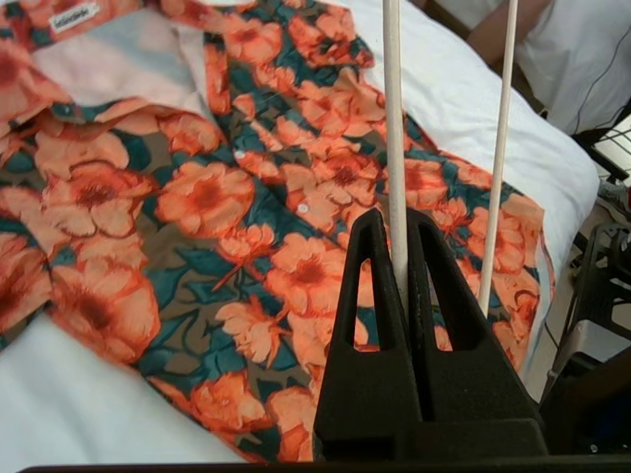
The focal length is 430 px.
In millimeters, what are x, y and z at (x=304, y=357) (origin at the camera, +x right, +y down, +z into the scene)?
(-9, 118, 414)

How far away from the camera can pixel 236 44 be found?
580mm

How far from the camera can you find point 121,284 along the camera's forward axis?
15.81 inches

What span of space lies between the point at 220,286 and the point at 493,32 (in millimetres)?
1276

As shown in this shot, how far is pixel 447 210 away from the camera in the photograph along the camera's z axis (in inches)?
22.18

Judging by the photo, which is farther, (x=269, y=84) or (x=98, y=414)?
(x=269, y=84)

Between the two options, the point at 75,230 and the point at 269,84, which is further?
the point at 269,84

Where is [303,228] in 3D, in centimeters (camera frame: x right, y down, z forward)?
(-1.2, -0.9, 49.0)

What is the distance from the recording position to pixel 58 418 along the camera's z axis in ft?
1.124

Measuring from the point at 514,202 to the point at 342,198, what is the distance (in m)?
0.265

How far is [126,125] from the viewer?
1.593 feet

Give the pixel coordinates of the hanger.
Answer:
(500, 119)

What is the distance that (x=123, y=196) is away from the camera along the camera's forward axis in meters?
0.449

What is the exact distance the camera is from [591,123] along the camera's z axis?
128.4 cm

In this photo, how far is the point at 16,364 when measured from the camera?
0.356 m

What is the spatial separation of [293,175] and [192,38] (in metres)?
0.235

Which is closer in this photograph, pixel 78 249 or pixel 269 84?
pixel 78 249

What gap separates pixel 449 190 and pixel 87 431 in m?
0.485
